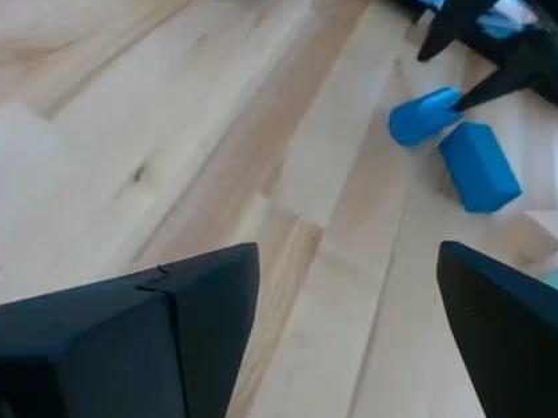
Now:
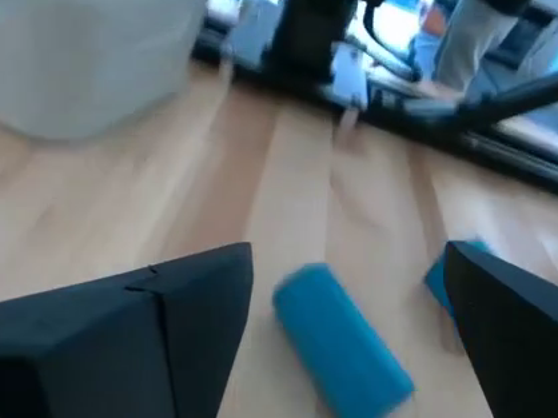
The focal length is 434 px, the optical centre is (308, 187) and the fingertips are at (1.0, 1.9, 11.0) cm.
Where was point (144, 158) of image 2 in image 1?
[263, 16]
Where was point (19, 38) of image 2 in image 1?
out of view
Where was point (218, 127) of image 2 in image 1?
[318, 3]
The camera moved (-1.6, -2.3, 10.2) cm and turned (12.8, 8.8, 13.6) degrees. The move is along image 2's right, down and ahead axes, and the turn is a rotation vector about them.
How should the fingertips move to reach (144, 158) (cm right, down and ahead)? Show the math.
Match in image 1: (263, 16)
Lens distortion: small
With the camera's turn undone = (263, 16) rotated by (-12.8, -8.8, -13.6) degrees = (172, 139)
Disparity in x = 172 - 144 = 28 px
Pixels from centre = 172 - 308 = -136 px
Depth = (focal length * move right - pixels from centre * move ahead) / disparity = (434 * (-1.6) - (-136) * 10.2) / 28 = (-694.4 - (-1387.2)) / 28 = 692.8 / 28 = 24.7 cm
Right of the camera = (x - centre x) * depth / focal length = (144 - 308) * 24.7 / 434 = -9.3 cm
Down from the camera = (y - centre y) * depth / focal length = (158 - 187) * 24.7 / 434 = -1.7 cm
From the fingertips = (right, down, depth) - fingertips = (-9.3, -1.7, 24.7) - (1.0, 1.9, 11.0) = (-10.3, -3.6, 13.7) cm
Between the fingers? no
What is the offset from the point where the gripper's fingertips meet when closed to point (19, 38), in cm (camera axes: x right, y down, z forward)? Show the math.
Match in image 1: out of view, so can't triangulate
Estimated depth ~ 18.3 cm
Right of the camera ~ -12.4 cm
Down from the camera ~ -6.4 cm
From the fingertips = (right, down, depth) - fingertips = (-12.4, -6.4, 18.3) - (1.0, 1.9, 11.0) = (-13.4, -8.3, 7.3) cm
Between the fingers? no
